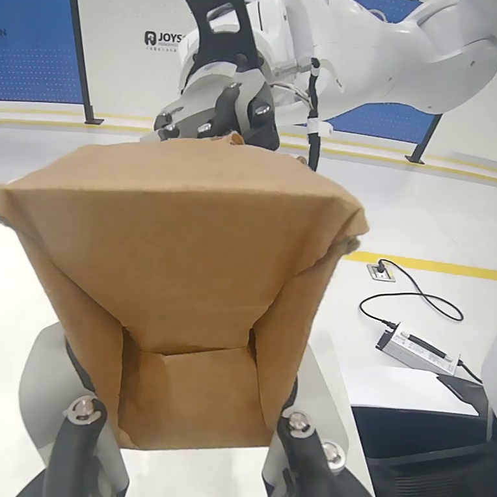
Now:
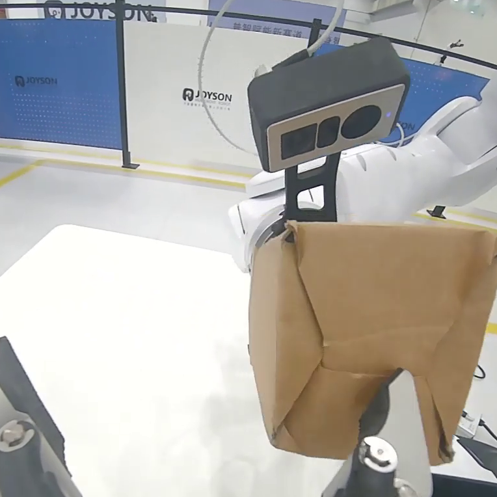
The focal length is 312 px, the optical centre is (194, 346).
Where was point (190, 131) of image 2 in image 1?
[155, 78]
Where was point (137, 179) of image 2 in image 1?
[102, 135]
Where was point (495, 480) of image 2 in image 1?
[474, 412]
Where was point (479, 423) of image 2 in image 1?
[458, 363]
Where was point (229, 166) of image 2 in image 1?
hidden
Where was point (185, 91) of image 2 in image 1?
[147, 34]
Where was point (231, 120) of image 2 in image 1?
hidden
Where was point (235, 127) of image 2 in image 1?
hidden
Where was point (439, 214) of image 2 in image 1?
[417, 159]
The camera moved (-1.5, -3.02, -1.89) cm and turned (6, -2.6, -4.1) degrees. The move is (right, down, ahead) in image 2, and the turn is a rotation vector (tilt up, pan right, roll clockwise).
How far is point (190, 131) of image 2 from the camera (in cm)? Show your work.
Same point in image 1: (155, 78)
Lens distortion: too large to triangulate
Depth by eye ≈ 266.2 cm
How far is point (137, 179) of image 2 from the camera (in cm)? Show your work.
Same point in image 1: (102, 135)
Lens distortion: too large to triangulate
Depth by eye ≈ 267.8 cm
